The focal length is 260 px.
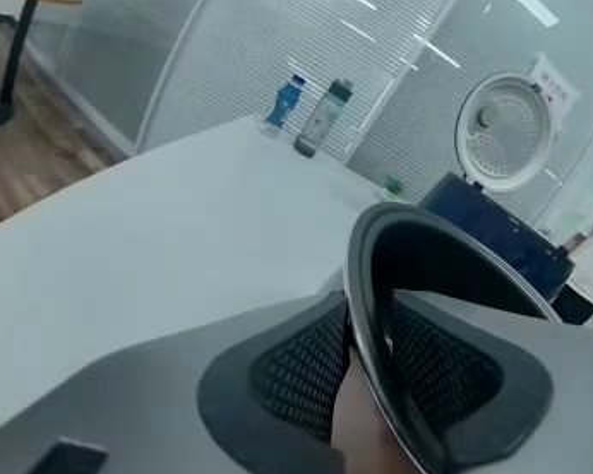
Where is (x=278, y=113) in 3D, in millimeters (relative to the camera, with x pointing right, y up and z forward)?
(-64, 347, 699)

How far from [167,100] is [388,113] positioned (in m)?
1.206

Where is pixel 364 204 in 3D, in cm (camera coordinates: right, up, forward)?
(18.0, 8.4, 68.2)

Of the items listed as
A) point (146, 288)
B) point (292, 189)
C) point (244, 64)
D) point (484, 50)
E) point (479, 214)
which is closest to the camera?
point (146, 288)

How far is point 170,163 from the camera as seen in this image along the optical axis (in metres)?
0.400

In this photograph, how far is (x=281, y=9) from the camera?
93.7 centimetres

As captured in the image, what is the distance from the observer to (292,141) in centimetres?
82.2

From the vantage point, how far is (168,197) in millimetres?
347

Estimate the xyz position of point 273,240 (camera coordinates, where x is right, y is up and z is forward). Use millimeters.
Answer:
(-34, -5, 392)

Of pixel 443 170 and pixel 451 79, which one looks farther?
pixel 443 170

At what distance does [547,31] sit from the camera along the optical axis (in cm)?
59.4

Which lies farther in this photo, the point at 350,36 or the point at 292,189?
the point at 350,36

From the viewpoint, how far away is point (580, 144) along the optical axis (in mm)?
796

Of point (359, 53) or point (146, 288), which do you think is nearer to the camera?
point (146, 288)

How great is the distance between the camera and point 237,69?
1.128m

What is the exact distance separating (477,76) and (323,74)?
0.745m

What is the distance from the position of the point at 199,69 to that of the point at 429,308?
1510 millimetres

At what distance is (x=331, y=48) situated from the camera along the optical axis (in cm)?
96.5

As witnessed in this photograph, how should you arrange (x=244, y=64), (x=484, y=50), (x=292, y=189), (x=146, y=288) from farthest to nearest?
(x=244, y=64) > (x=484, y=50) > (x=292, y=189) > (x=146, y=288)

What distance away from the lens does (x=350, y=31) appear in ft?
2.967

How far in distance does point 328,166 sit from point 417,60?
0.705m

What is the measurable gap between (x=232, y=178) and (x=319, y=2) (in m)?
1.049

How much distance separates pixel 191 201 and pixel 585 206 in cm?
200.4
